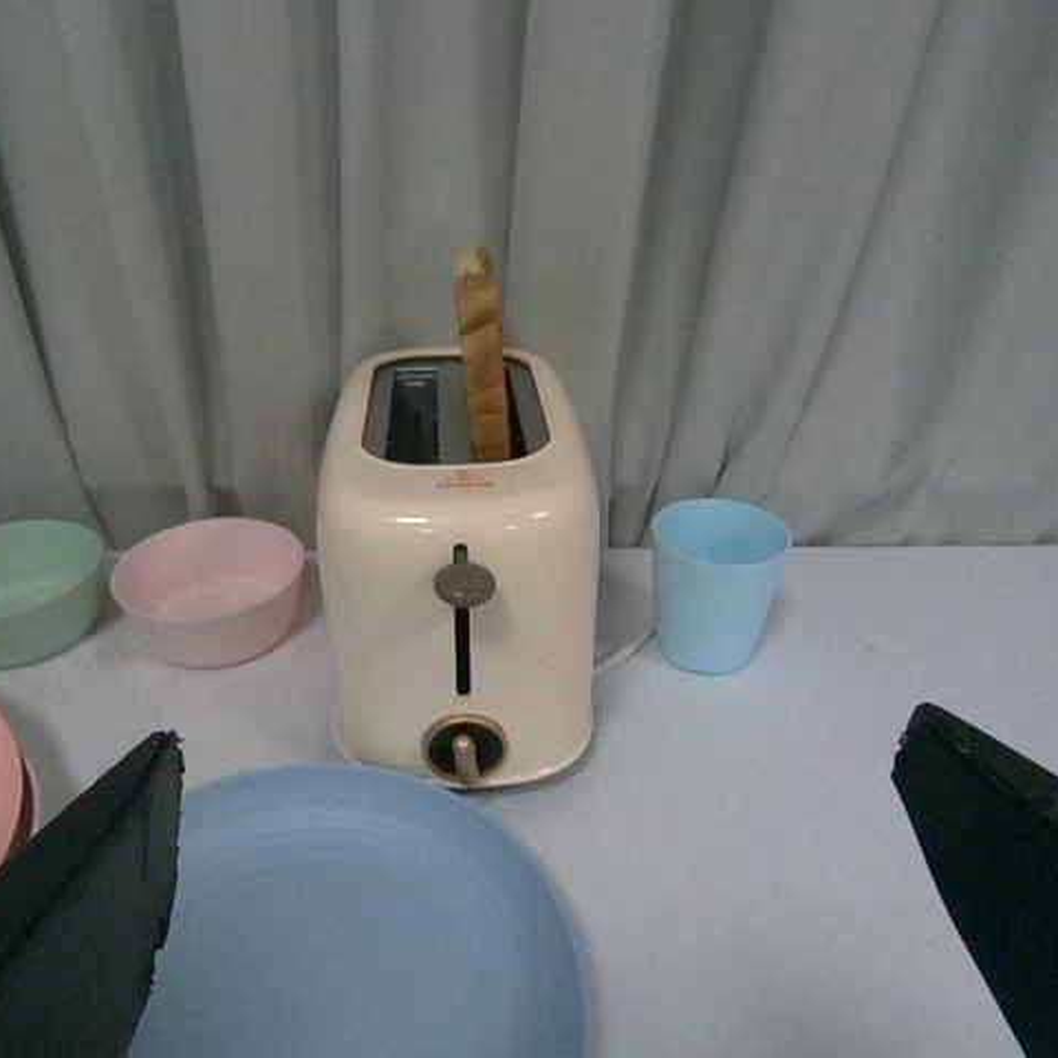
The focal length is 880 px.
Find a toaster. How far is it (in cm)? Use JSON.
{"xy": [459, 563], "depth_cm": 35.9}
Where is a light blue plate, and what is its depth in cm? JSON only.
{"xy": [360, 913], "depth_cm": 37.7}
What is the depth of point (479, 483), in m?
0.380
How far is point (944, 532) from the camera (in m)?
0.626
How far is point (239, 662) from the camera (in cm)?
53.3
